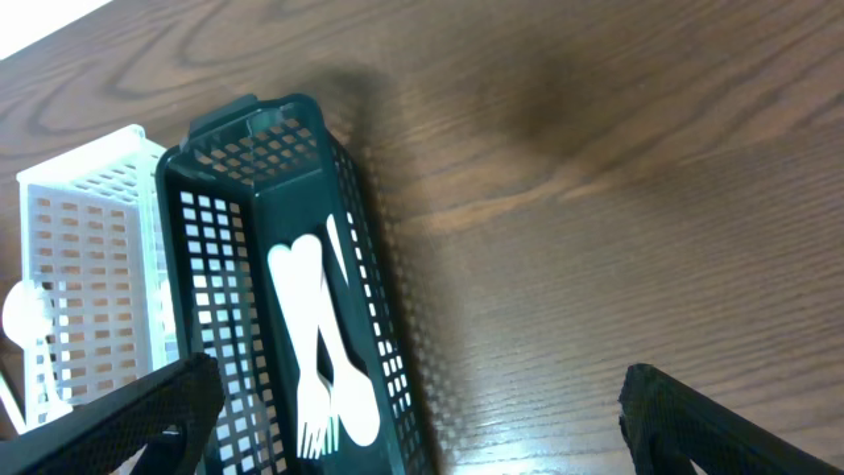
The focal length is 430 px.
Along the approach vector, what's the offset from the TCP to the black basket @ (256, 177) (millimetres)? 249 millimetres
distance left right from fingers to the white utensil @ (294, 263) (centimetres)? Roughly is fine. 10 centimetres left
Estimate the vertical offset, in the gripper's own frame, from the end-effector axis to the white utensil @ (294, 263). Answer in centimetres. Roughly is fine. 8 centimetres down
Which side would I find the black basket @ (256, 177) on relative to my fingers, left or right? left
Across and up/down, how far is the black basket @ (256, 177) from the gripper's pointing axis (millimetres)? 127 millimetres left / 26 millimetres down
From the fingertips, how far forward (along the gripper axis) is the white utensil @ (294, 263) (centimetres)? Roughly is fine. 22 centimetres
